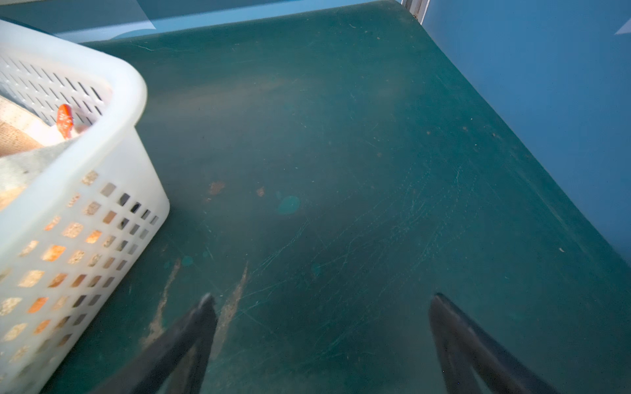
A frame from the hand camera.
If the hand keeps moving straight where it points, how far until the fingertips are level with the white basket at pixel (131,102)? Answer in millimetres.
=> 48
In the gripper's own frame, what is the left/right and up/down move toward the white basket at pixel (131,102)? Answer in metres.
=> 0.086 left, 0.072 up
